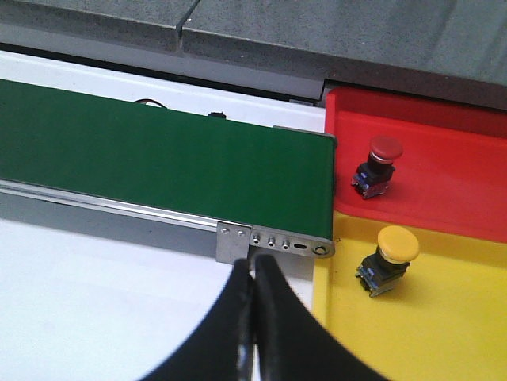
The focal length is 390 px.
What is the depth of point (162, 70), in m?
0.633
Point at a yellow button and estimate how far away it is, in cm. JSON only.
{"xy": [398, 245], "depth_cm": 35.6}
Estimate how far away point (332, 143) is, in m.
0.459
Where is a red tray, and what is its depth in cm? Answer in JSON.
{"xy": [447, 188], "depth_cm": 51.8}
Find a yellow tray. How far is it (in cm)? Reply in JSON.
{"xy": [437, 327], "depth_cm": 38.7}
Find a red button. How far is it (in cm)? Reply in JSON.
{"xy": [386, 147], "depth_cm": 44.8}
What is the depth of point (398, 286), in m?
0.414
